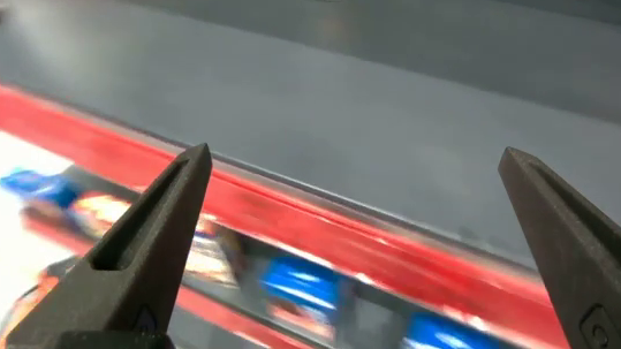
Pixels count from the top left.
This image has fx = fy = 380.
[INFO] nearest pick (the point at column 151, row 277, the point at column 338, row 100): The point at column 151, row 277
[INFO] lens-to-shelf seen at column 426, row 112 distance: 31 cm
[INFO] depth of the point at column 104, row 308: 7 cm
